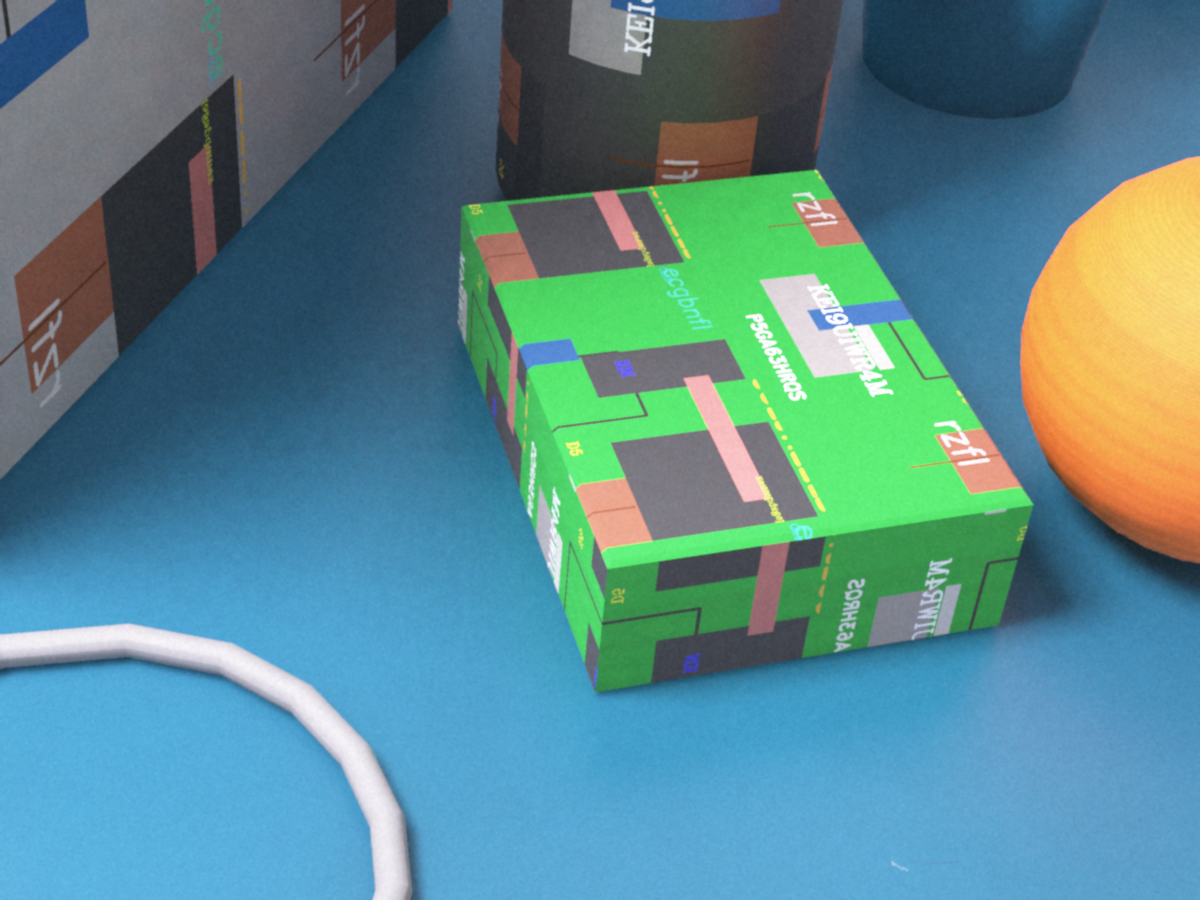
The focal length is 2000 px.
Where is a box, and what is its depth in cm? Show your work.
Pixel: (730, 428)
Endpoints: (506, 452), (951, 378)
Size in pixels = √((951 − 506)² + (452 − 378)²) = 451 px
True size ≈ 7.3 cm
Depth = focal length × true size ÷ size in pixels = 2000 × 7.3 ÷ 451 = 32.4 cm
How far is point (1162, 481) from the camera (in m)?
0.298
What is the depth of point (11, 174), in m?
0.299
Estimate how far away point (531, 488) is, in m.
0.320
